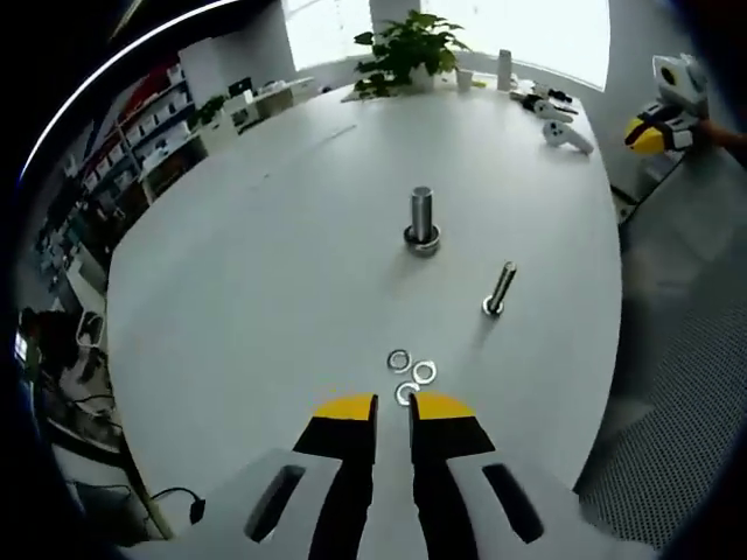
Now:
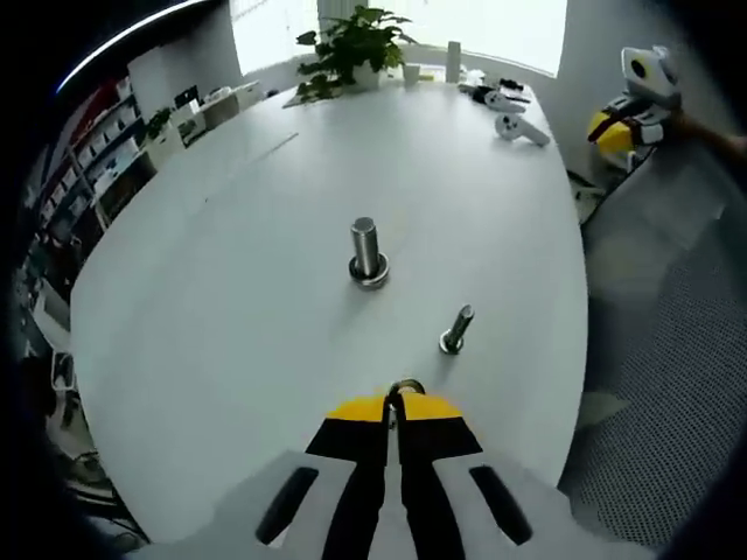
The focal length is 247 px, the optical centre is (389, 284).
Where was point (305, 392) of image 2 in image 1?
[346, 343]
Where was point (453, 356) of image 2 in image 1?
[494, 319]
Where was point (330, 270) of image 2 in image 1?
[384, 239]
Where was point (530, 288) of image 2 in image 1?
[568, 274]
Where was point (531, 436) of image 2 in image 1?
[561, 415]
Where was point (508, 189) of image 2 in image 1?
[552, 187]
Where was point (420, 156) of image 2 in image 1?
[472, 153]
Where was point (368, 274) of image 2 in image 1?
[421, 240]
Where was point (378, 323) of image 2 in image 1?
[425, 287]
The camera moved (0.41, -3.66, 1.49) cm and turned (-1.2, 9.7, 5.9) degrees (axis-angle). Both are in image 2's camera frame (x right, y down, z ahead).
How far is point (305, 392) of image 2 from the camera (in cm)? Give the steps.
Match in image 1: (346, 343)
Lens distortion: too large to triangulate
Estimated depth ≈ 17.7 cm
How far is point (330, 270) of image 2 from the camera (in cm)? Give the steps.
Match in image 1: (384, 239)
Lens distortion: small
Without the rotation = (384, 239) rotated by (1.2, -9.7, -5.9) degrees = (337, 236)
Disparity in y = 236 − 270 = -34 px
Pixels from centre = 236 − 284 = -48 px
Depth = (focal length × move down − pixels from centre × move ahead) ÷ disparity = (247 × (-3.66) − (-48) × 1.49) ÷ (-34) = (-904.02 − (-71.52)) ÷ (-34) = -832.5 ÷ (-34) = 24.5 cm
